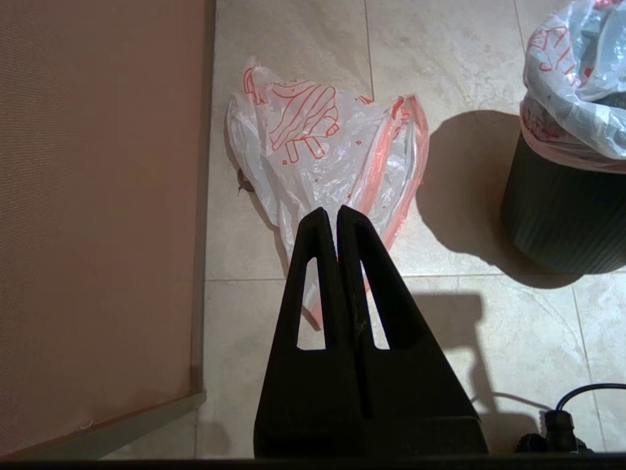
What's the distance to the new bag located at (327, 138) from the camera position?
=> 646mm
From this vantage point, how far off is the bin located at (581, 216)?
=> 535mm
Give the depth of pixel (604, 418) relative to the camera.
=> 670mm
quick check: pixel (246, 277) or pixel (77, 162) closer to cam?
=> Pixel (77, 162)
